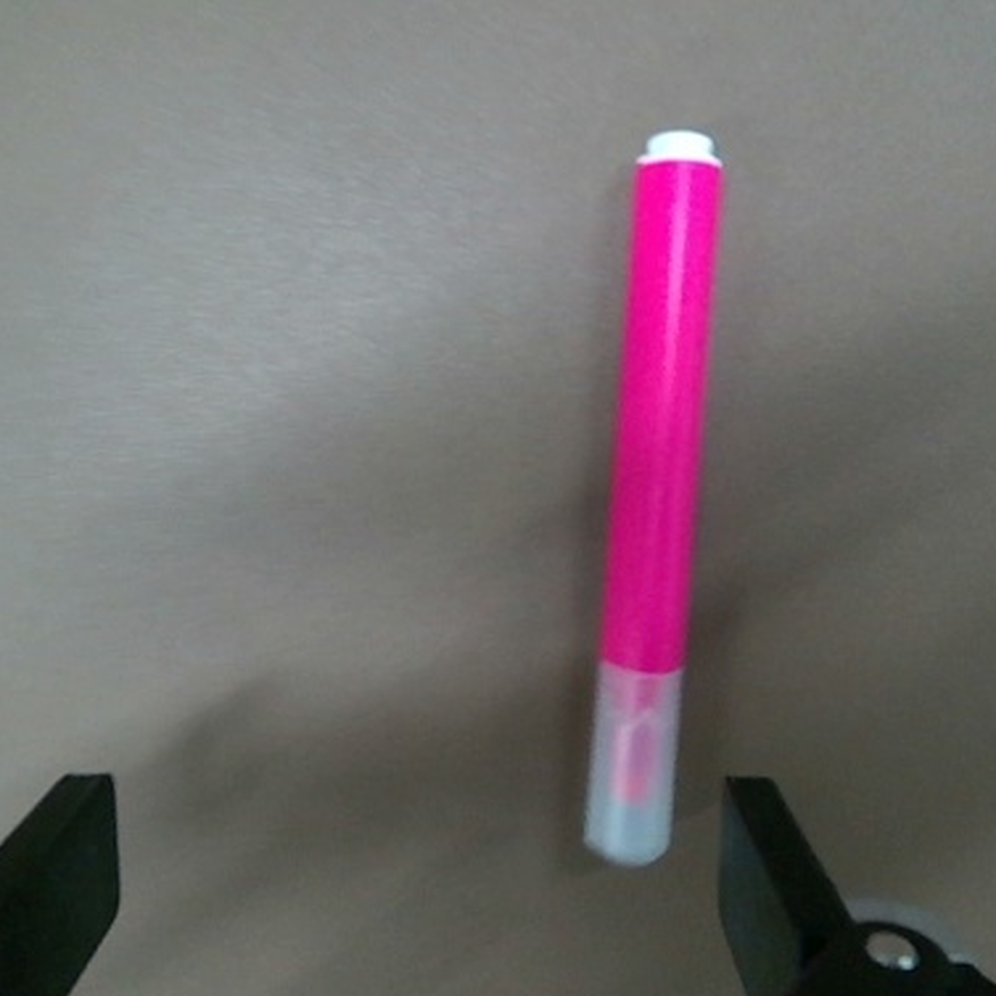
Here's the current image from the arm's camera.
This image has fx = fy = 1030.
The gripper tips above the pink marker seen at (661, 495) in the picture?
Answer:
No.
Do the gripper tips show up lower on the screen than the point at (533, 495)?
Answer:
Yes.
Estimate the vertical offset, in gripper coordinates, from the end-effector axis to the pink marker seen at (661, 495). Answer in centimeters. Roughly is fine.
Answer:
5 cm up.
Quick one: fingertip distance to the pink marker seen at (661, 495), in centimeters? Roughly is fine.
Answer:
6 cm.
